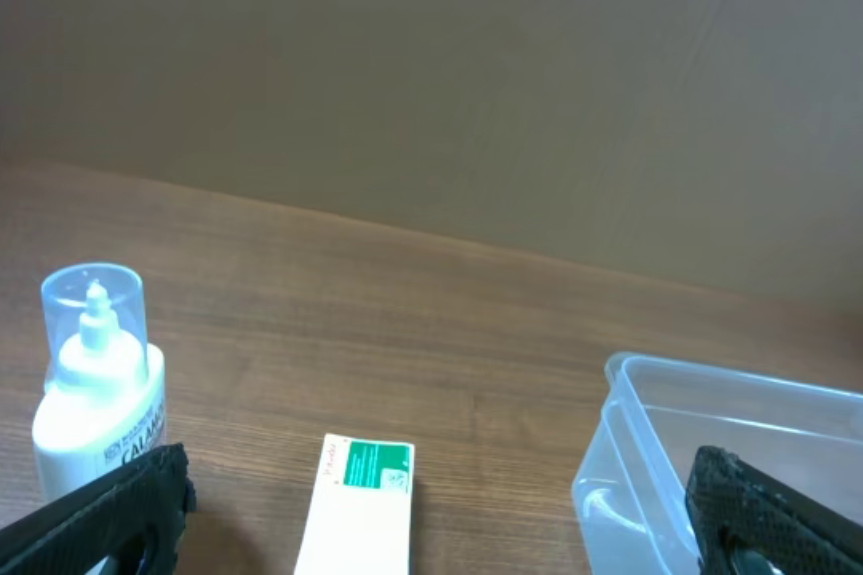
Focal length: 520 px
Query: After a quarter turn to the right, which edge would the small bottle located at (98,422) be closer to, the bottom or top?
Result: top
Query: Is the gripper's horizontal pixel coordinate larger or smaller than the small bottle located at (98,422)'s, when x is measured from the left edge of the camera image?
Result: larger
